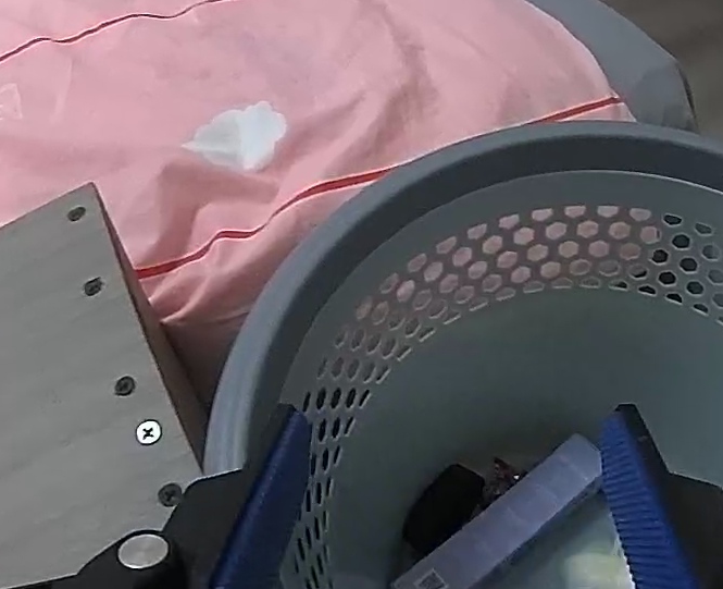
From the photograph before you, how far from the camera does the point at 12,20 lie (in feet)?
1.602

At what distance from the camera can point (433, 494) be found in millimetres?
388

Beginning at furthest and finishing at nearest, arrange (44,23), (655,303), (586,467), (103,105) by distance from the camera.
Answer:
(44,23), (103,105), (586,467), (655,303)

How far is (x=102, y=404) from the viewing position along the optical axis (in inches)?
8.78

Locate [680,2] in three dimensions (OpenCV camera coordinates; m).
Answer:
(0.824, -0.776, 1.505)

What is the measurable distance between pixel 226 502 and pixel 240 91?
1.300ft

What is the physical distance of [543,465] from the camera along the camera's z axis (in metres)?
0.382

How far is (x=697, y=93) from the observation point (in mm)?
1262

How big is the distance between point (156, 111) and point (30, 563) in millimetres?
323

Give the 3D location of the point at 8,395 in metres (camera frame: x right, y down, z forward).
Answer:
(-0.135, 0.039, 0.228)

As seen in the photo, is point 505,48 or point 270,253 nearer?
point 270,253

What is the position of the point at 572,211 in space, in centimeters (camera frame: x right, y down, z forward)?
(8.7, -3.4, 26.7)

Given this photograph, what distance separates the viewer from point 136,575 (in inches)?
2.94

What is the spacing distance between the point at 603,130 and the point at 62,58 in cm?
40.6

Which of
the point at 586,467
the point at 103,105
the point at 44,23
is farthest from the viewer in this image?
the point at 44,23

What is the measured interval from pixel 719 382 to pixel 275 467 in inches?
10.72

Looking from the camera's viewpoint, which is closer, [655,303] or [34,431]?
[34,431]

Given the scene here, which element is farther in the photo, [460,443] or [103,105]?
[103,105]

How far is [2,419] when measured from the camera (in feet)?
0.727

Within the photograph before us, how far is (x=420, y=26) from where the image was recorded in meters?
0.509

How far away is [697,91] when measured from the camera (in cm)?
126.2

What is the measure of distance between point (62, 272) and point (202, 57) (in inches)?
10.27

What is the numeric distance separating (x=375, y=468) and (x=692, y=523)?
23.7 centimetres
